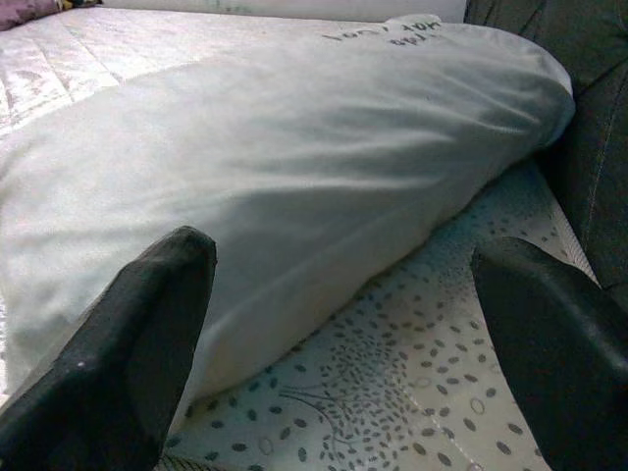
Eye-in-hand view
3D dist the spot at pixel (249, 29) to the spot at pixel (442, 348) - 1140mm
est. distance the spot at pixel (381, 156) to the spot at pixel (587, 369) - 240mm
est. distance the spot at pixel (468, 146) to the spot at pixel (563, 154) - 189mm
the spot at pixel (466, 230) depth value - 415mm
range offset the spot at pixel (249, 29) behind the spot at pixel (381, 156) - 879mm
